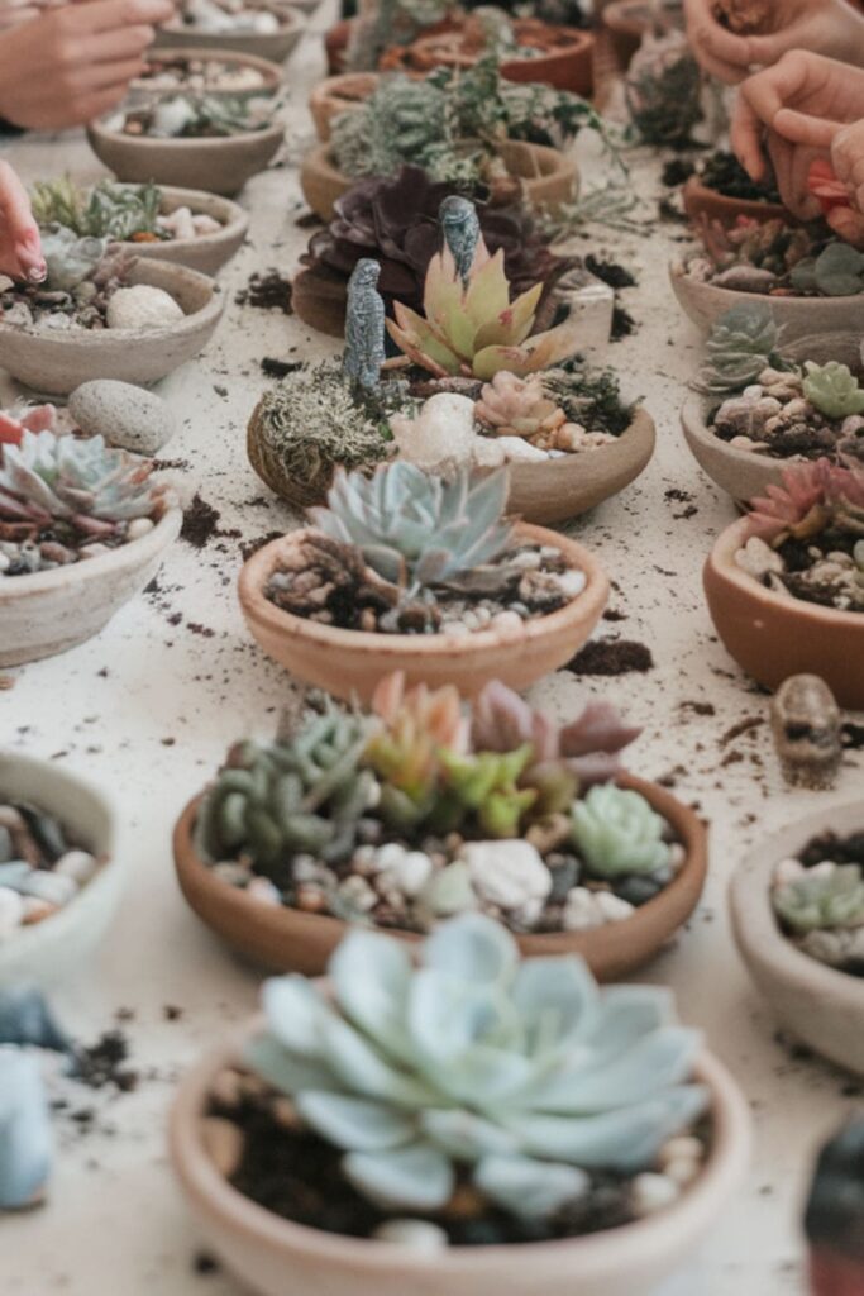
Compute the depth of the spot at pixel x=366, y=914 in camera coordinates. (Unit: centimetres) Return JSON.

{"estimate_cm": 112}

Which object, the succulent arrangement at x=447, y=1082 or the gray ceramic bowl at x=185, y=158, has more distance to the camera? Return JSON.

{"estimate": "gray ceramic bowl"}

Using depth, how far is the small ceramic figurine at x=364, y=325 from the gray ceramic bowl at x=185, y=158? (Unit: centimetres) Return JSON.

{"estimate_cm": 54}

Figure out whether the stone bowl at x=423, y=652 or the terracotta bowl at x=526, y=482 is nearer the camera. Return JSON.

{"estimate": "stone bowl"}

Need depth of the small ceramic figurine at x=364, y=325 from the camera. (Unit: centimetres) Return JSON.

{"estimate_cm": 151}

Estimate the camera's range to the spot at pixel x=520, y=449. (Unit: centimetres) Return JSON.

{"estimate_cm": 146}

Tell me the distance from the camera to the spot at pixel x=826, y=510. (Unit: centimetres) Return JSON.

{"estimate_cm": 136}

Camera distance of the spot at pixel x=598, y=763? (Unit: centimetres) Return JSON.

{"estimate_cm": 118}

